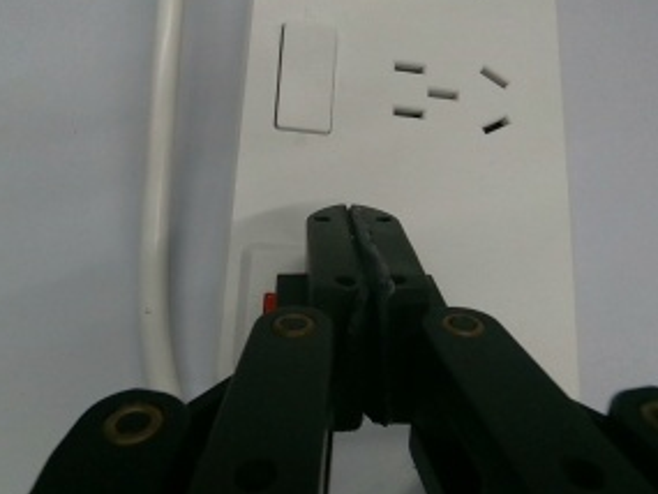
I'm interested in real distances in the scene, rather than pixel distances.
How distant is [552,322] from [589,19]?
11.7 centimetres

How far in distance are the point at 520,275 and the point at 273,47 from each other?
8.4cm

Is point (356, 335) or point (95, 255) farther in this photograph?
point (95, 255)

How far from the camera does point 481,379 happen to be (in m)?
0.065

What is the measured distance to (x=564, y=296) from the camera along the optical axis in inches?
4.88

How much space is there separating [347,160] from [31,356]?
9.3 cm

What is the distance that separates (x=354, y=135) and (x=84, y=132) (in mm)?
76

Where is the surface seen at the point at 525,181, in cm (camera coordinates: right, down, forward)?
(5.0, -1.7, 12.9)

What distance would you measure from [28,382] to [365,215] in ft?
0.310

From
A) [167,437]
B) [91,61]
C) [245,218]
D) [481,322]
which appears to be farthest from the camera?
[91,61]

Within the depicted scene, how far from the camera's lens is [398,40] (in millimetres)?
132

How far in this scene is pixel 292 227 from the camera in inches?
4.59

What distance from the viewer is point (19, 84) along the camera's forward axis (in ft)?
0.448

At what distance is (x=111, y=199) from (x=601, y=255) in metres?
0.146

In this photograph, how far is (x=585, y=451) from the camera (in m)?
0.054

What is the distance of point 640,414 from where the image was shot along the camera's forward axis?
61mm

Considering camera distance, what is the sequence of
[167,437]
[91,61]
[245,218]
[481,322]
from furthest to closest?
1. [91,61]
2. [245,218]
3. [481,322]
4. [167,437]

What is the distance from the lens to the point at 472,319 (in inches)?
3.06

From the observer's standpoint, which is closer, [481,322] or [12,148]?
[481,322]

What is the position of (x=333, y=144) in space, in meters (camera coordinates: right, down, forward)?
(0.001, -0.025, 0.123)

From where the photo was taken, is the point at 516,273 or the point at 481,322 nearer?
the point at 481,322

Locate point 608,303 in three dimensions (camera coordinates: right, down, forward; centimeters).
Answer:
(8.4, 1.7, 15.4)

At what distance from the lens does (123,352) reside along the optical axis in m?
0.127
